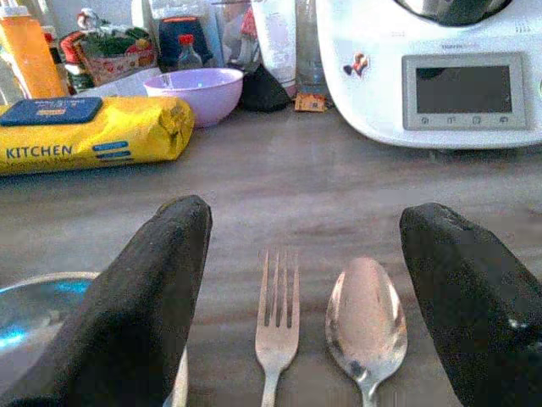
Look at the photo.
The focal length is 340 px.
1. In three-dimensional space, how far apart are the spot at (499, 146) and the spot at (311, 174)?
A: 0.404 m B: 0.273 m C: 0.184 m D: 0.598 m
C: 0.184 m
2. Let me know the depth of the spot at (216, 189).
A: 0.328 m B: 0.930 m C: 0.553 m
A: 0.328 m
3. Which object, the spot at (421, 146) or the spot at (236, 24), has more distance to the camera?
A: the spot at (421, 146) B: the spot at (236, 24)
B: the spot at (236, 24)
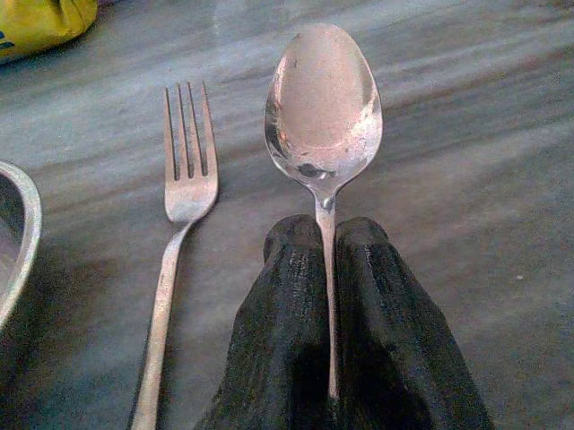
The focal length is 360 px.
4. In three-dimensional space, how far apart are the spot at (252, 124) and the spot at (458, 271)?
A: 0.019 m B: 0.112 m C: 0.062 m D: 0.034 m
B: 0.112 m
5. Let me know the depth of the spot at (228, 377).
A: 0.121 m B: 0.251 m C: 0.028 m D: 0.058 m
D: 0.058 m
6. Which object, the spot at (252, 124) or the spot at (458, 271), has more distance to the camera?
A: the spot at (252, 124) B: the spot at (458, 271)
A: the spot at (252, 124)
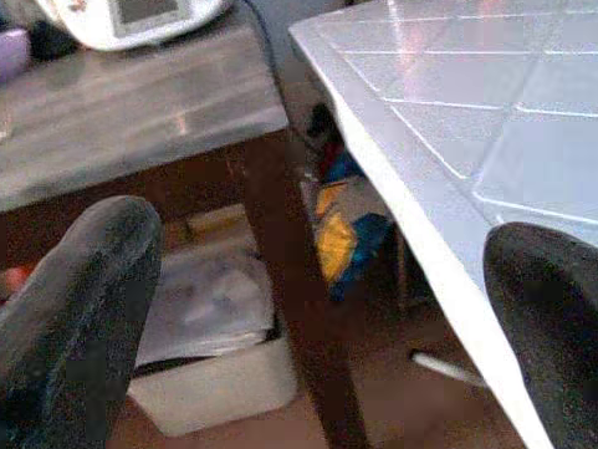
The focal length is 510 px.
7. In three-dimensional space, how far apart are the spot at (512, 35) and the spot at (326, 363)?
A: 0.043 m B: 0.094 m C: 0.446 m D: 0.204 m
C: 0.446 m
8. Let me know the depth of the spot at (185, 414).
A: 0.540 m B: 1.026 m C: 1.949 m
B: 1.026 m
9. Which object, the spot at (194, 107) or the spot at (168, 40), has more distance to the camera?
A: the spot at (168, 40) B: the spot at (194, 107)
A: the spot at (168, 40)
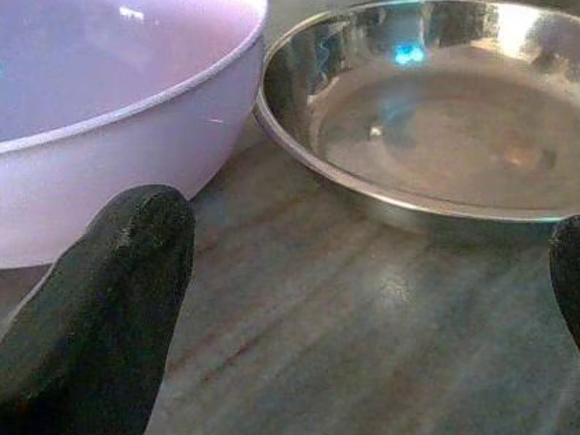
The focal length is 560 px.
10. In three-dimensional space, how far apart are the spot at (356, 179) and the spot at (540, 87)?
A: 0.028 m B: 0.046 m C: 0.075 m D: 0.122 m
D: 0.122 m
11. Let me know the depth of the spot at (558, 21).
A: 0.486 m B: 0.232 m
B: 0.232 m
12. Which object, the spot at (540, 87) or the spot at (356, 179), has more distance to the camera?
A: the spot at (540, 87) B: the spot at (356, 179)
A: the spot at (540, 87)
